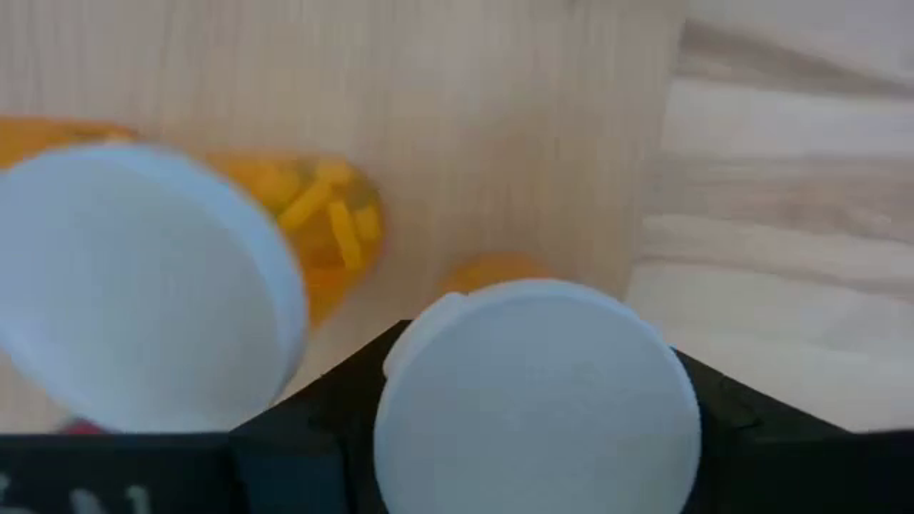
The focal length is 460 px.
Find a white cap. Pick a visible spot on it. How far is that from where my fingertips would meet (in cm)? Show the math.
Where the fingertips would meet: at (506, 339), depth ≈ 10.9 cm
White cap: at (537, 421), depth ≈ 6.2 cm
Ahead = object depth − fingertip depth = 6.2 − 10.9 = -4.7 cm
Right of the fingertips ≈ 0.0 cm
Down from the fingertips ≈ 0.3 cm
Distance = √(ahead² + right² + down²) = √((-4.7)² + 0.0² + 0.3²) = 4.7 cm
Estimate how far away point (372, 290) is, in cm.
13.3
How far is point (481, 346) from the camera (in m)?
0.06
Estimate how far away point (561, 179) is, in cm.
12.2
